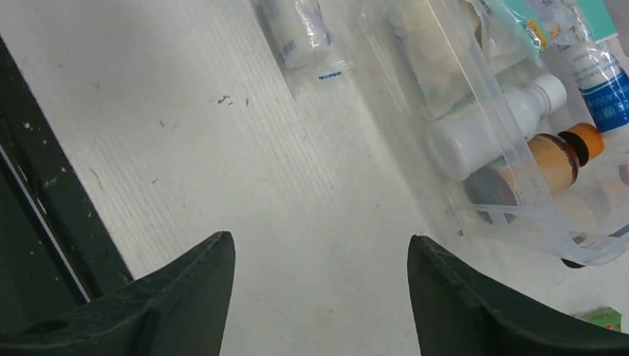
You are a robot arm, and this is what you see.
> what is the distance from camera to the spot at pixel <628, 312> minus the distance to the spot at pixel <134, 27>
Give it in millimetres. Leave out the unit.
57
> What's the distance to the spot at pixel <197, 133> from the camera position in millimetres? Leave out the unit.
317
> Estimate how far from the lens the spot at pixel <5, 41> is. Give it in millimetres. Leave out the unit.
299
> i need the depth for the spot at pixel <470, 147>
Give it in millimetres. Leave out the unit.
303
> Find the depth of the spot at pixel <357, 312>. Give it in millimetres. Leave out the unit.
332
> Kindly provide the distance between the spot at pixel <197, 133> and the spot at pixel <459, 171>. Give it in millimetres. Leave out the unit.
182
